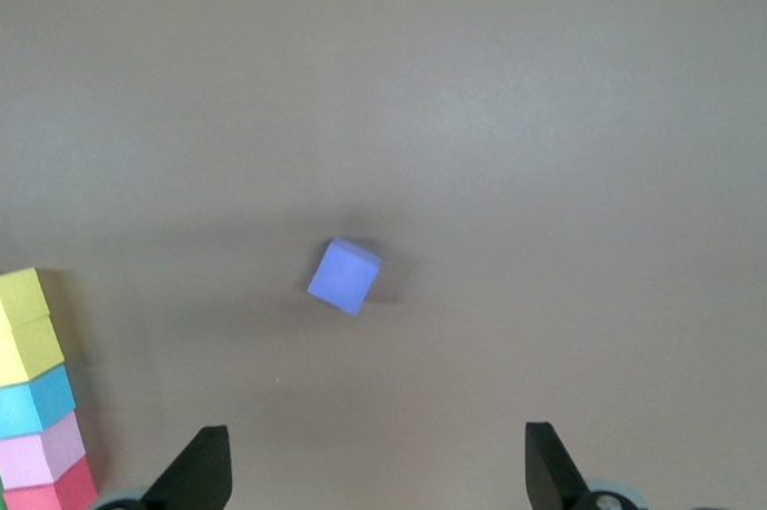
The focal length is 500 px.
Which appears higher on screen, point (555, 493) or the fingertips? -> the fingertips
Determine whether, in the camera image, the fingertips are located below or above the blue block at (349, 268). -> below
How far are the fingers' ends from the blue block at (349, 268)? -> 38.1 cm
